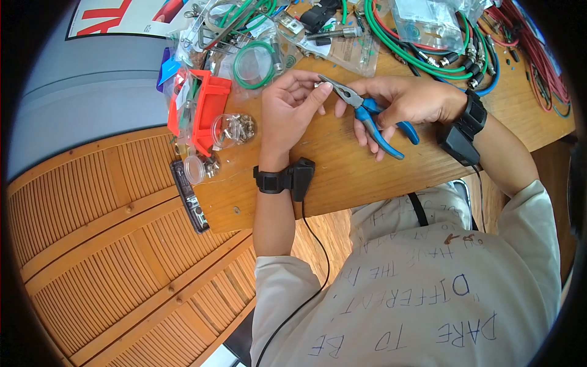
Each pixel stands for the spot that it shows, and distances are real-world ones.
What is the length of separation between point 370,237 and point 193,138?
0.431m

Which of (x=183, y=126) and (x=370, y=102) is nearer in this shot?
(x=370, y=102)

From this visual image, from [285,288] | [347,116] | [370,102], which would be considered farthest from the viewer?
[285,288]

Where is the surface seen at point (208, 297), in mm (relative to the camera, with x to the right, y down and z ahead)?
(-463, 555, 788)

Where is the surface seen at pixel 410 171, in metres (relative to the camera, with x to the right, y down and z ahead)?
(0.176, -0.030, 0.252)

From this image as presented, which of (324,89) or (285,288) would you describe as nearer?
(324,89)

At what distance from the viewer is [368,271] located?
0.956ft

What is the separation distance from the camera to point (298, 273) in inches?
12.92

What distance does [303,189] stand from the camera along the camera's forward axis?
30.4 cm

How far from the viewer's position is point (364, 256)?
340 millimetres

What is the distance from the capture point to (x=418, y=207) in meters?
0.353

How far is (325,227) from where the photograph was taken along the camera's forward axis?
1.227 meters

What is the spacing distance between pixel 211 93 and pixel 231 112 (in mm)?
69

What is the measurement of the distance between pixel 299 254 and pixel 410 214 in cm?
113.9

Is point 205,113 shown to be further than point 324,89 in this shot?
Yes

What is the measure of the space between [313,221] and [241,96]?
1.014 m

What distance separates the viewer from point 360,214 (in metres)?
0.452

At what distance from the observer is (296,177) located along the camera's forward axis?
0.290 m

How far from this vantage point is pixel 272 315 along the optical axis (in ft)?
0.838

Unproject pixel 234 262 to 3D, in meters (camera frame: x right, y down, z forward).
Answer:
(-0.364, 0.418, 1.001)

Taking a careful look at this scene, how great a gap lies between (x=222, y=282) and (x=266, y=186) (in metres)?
0.880

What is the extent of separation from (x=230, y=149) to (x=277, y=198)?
172 mm

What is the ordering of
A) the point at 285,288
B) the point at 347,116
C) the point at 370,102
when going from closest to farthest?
the point at 370,102 → the point at 347,116 → the point at 285,288
